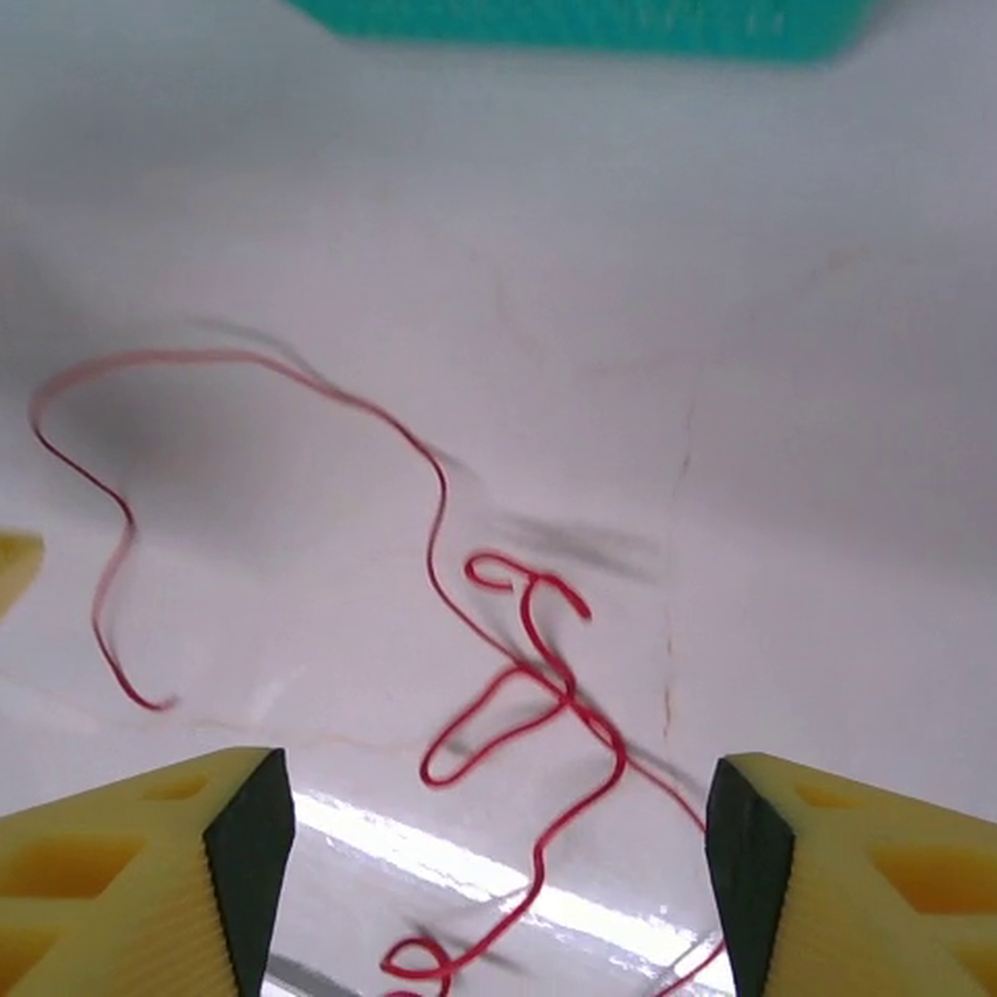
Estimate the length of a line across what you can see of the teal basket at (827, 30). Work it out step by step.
True size ≈ 18.3 cm
Edges: (333, 31), (858, 31)
Size in pixels = 858 - 333 = 525 px
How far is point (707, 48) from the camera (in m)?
0.253
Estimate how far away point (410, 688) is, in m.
0.274
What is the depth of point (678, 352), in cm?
26.0
